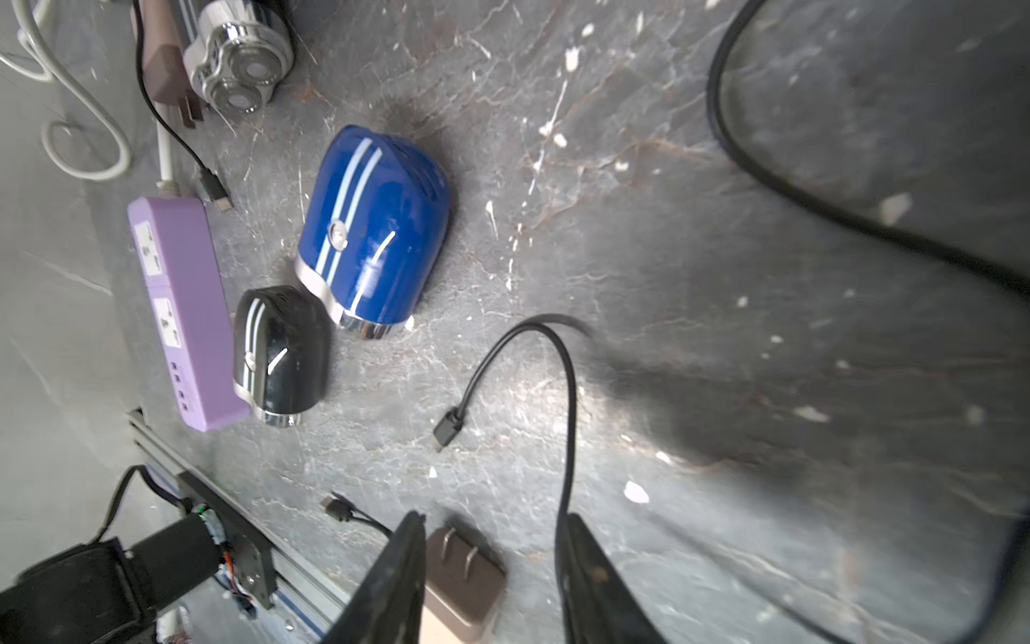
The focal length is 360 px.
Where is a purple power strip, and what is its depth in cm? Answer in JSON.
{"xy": [169, 222], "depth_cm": 24.6}
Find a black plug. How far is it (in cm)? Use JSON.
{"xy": [448, 425], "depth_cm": 16.3}
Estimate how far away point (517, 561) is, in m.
0.16
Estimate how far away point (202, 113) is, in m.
0.23
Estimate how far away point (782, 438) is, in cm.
9.9
